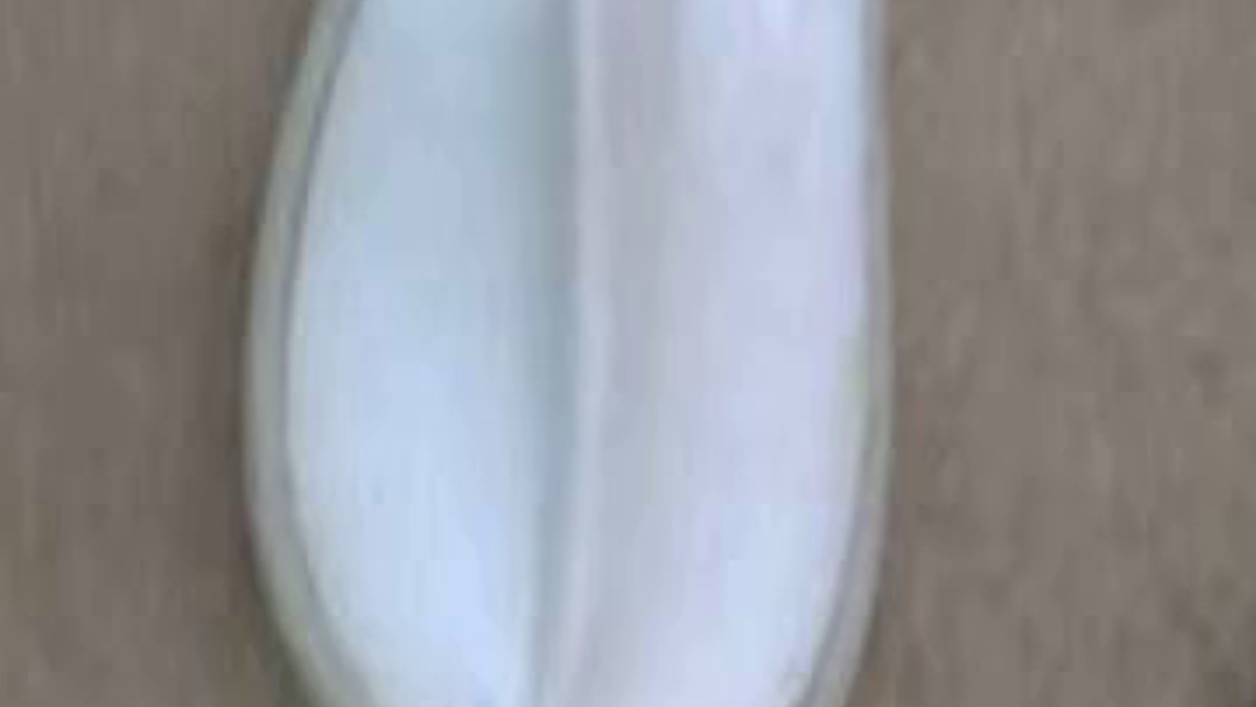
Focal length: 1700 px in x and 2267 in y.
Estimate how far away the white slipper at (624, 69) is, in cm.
30.4
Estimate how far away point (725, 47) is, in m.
0.301
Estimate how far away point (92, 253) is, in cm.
29.4
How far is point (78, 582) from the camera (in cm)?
28.1
